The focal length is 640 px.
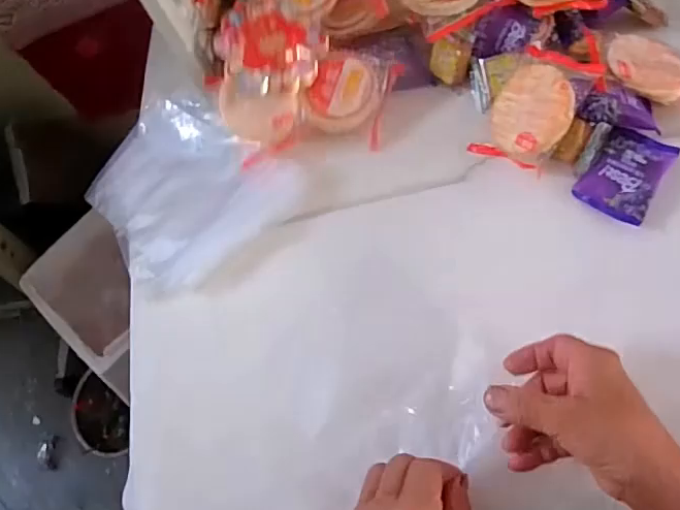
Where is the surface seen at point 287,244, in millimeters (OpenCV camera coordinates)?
(-44, -9, 532)

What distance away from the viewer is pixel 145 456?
49.3 centimetres

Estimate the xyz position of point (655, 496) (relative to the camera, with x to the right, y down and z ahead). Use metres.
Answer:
(0.170, 0.131, 0.297)

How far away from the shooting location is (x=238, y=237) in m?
0.542

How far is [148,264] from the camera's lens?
56.8cm

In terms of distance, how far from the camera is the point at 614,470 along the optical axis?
0.310 m

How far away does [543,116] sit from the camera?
472 millimetres

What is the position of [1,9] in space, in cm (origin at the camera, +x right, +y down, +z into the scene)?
(-56.1, -40.5, 88.3)

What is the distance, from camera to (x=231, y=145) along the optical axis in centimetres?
59.8

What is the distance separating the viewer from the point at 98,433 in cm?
94.4

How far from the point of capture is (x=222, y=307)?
20.44 inches

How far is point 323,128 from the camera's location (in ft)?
1.865
